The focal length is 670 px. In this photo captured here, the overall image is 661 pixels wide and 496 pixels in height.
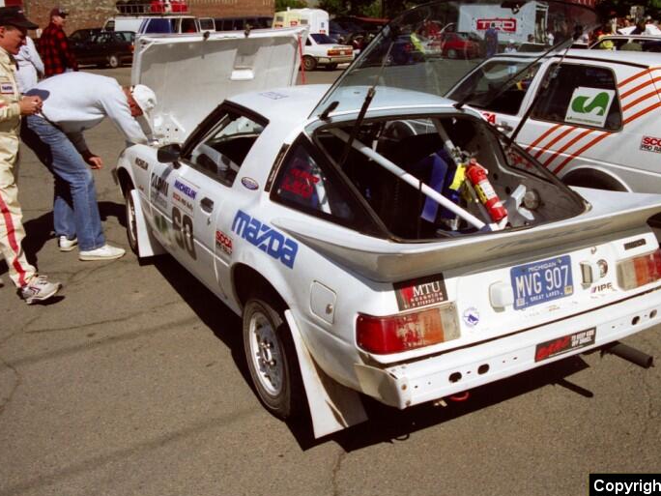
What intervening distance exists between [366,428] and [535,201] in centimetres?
163

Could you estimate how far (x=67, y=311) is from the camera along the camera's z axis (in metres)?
4.93

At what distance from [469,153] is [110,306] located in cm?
281

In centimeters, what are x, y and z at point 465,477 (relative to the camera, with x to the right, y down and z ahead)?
(62, 105, 304)

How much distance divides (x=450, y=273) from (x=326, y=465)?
1.12 m

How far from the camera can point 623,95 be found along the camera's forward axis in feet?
16.9

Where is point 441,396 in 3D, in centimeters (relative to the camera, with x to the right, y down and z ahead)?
(46, 62, 276)

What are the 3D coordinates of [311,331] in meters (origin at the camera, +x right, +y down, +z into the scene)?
(-0.08, 0.37, 3.01)

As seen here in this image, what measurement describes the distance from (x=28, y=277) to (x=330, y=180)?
287cm

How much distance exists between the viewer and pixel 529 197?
3.91 metres

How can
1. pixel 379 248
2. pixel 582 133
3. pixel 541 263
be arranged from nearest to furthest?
1. pixel 379 248
2. pixel 541 263
3. pixel 582 133

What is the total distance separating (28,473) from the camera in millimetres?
3180

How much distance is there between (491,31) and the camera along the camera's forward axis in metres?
3.84

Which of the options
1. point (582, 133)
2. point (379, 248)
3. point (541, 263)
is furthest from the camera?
point (582, 133)

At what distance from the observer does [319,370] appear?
3.13 m

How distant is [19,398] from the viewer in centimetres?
381

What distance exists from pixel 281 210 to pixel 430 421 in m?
1.34

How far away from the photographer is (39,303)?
507 cm

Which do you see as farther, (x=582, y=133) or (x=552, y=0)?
(x=582, y=133)

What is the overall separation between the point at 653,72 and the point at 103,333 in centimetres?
445

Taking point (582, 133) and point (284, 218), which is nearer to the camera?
point (284, 218)

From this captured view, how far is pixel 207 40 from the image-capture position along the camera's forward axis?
19.7 feet

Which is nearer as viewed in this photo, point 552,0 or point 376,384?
point 376,384
